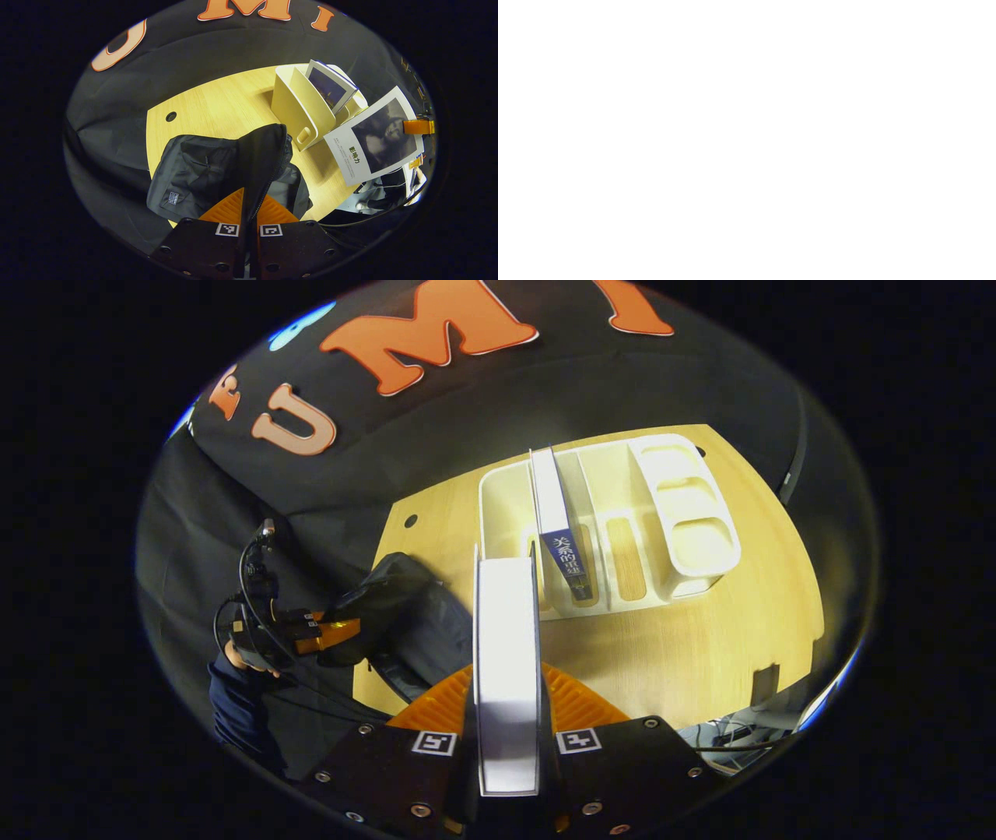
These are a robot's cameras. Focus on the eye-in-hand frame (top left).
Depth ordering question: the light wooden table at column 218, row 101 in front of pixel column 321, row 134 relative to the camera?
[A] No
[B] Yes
[A] No
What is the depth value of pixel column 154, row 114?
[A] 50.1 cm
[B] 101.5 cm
[A] 50.1 cm
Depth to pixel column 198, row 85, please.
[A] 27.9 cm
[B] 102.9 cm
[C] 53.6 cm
[C] 53.6 cm
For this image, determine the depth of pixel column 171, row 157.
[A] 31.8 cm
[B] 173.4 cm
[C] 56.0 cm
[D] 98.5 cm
[A] 31.8 cm
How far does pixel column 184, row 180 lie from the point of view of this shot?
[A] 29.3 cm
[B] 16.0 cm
[A] 29.3 cm
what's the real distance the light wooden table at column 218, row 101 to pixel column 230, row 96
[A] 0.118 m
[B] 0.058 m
[B] 0.058 m
